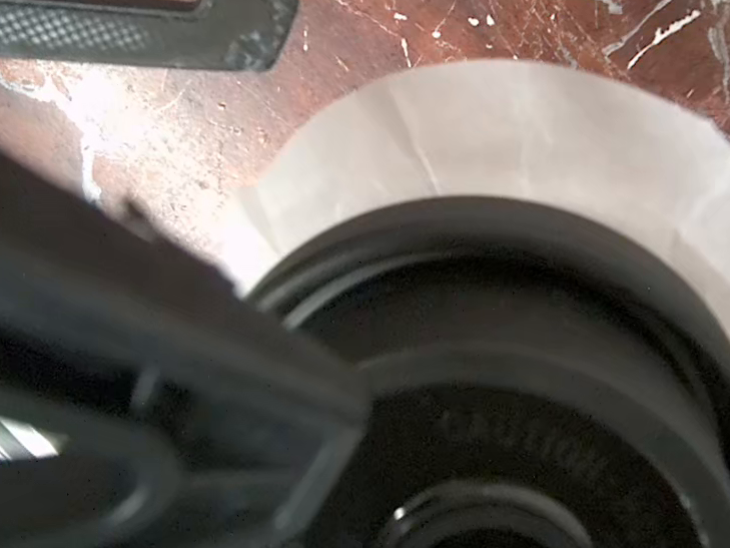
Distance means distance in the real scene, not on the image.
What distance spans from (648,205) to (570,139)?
13 millimetres

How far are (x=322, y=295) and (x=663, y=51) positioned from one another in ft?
0.666

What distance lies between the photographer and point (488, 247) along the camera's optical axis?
83 mm

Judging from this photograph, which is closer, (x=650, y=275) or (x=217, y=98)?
(x=650, y=275)

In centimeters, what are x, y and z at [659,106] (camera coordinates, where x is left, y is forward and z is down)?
(-3.8, 8.0, -2.0)

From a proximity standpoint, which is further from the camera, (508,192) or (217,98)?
(217,98)

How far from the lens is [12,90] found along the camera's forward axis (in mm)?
271

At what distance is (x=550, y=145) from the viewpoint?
0.086m

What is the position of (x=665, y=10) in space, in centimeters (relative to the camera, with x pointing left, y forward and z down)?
(-11.2, 22.9, -9.1)

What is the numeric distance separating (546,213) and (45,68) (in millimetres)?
240

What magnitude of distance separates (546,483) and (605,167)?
37mm

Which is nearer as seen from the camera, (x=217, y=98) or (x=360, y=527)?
(x=360, y=527)

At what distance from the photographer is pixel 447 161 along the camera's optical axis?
90 mm

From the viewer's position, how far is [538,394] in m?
0.074

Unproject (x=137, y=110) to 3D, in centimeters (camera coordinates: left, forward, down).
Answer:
(8.4, 26.8, -6.0)

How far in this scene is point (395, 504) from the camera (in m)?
0.083

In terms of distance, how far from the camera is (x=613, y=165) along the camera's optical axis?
0.084m

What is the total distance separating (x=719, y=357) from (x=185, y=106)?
22.6 cm

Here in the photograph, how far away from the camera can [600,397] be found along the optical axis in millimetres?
73

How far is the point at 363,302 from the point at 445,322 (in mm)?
12

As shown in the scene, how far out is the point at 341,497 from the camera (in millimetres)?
84
